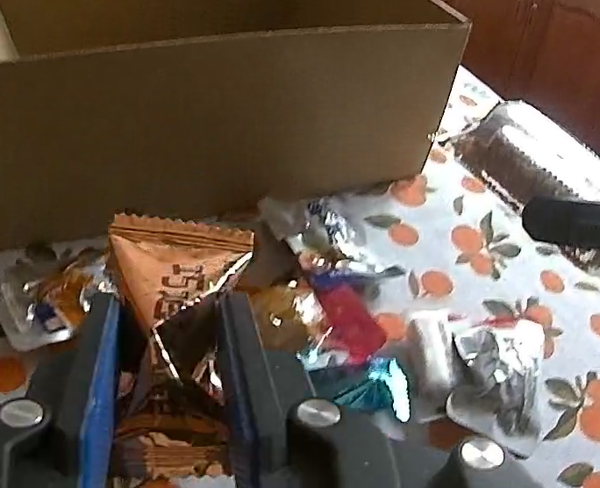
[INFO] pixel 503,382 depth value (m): 0.254
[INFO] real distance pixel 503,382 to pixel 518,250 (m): 0.130
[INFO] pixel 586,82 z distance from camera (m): 1.295
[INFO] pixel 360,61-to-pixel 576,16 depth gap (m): 0.962
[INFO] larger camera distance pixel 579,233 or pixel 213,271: pixel 579,233
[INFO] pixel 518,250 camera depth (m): 0.357
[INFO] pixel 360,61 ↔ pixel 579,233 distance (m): 0.155
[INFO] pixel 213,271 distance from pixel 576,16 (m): 1.497
